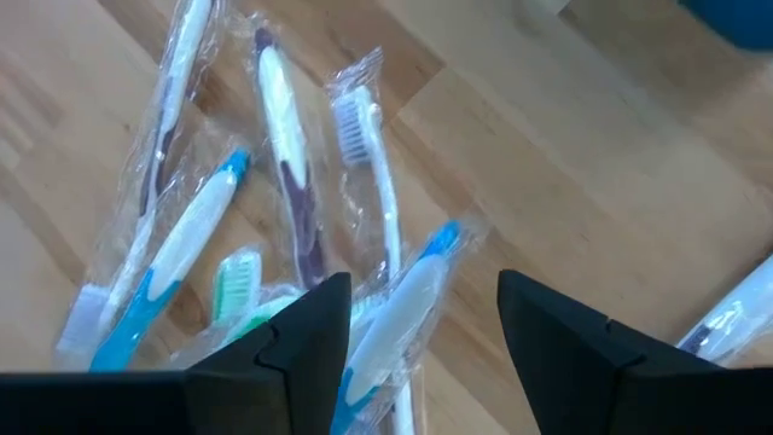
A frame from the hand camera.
[request] Relative to my gripper, is the blue-and-white toothbrush located at x=377, y=358 on the left or the right?
[reply] Left, I think.
